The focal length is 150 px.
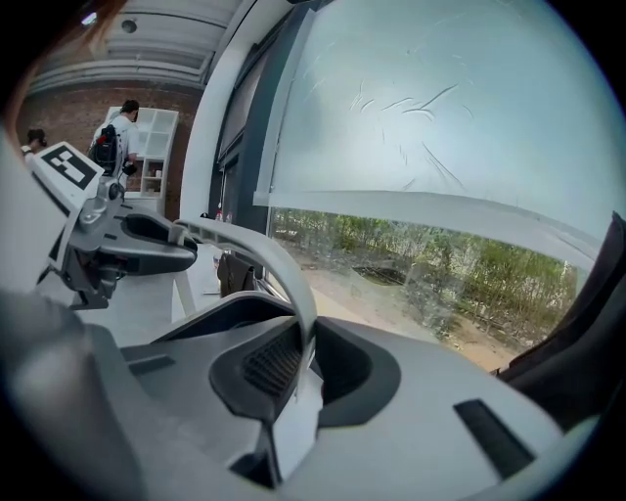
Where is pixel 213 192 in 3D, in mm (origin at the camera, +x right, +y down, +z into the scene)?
(-842, -476, 1097)

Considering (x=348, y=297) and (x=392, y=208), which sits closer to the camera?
(x=392, y=208)

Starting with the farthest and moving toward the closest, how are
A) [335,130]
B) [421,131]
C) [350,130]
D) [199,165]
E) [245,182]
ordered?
[199,165]
[245,182]
[335,130]
[350,130]
[421,131]

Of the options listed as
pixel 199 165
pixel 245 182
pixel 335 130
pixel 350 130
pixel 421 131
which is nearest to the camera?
pixel 421 131

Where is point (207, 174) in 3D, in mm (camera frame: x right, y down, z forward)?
(-885, -623, 1037)

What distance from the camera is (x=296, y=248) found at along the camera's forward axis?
477mm

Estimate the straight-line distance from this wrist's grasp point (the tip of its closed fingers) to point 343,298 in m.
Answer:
0.28

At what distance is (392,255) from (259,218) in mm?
457

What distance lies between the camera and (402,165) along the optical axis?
0.21m

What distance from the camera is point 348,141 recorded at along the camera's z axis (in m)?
0.28

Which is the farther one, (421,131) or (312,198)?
(312,198)

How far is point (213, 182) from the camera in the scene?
1.07 meters

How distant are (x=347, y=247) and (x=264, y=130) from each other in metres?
0.50

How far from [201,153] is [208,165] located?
13.0 cm

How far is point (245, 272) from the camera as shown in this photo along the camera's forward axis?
14.90 inches

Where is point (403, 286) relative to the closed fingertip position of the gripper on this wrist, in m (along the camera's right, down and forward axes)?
(0.185, 0.022, 0.147)

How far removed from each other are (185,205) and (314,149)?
48.92 inches

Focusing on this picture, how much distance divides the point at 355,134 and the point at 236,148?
70.5 cm

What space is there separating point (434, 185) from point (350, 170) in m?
0.16

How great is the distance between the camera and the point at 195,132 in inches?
32.98

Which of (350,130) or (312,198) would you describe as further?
(312,198)

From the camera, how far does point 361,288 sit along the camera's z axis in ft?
1.05

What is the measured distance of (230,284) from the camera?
40.8 cm

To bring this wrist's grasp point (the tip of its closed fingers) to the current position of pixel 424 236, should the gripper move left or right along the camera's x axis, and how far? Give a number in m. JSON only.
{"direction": "right", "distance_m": 0.202}

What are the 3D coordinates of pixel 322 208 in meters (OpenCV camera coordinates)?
(0.026, -0.091, 0.343)

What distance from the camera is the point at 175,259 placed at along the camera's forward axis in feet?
0.39

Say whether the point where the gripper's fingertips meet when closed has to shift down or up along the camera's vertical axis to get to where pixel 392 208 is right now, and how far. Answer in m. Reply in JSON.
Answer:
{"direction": "up", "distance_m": 0.118}
